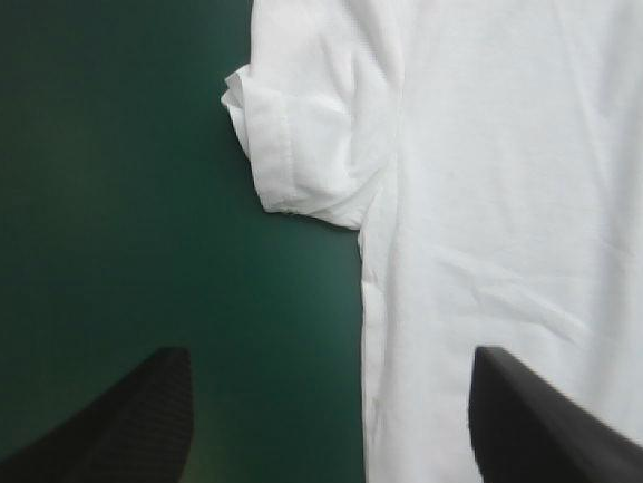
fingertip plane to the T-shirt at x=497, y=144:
0.226 m
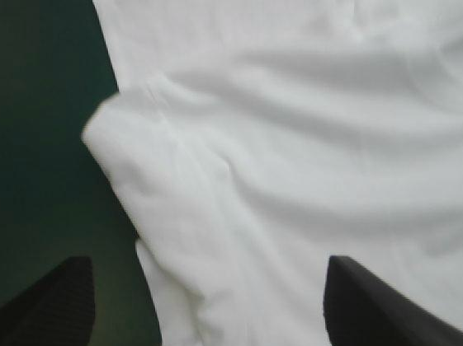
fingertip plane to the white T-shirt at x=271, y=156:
0.172 m
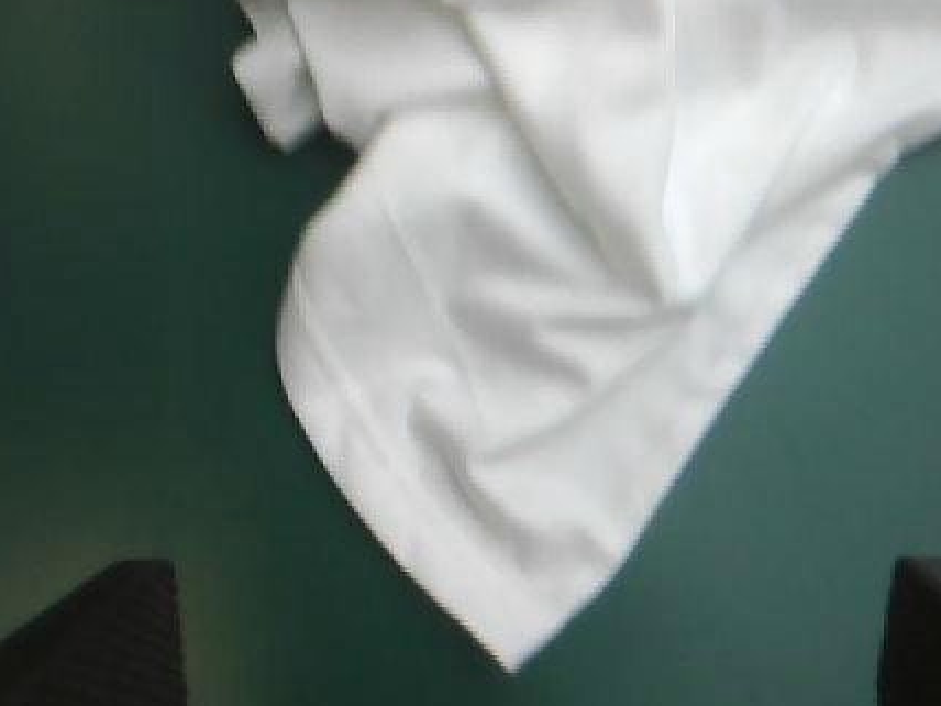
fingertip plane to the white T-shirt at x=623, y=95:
0.271 m
